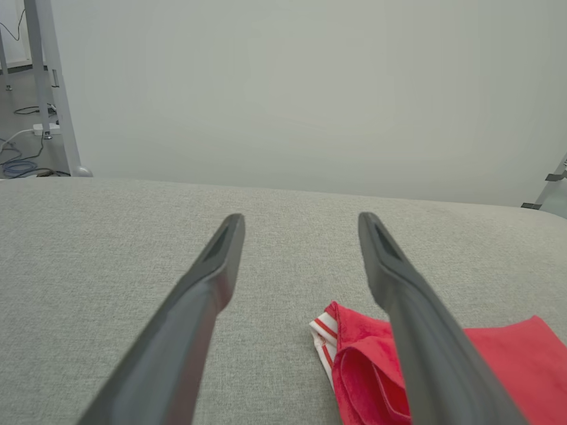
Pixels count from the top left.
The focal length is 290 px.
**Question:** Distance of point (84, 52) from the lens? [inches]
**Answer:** 21.6

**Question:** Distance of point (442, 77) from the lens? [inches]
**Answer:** 23.1

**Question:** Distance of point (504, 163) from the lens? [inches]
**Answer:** 27.6

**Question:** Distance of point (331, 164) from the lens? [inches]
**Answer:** 27.2

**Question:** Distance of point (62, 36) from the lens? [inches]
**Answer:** 21.0

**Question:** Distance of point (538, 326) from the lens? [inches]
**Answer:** 9.8

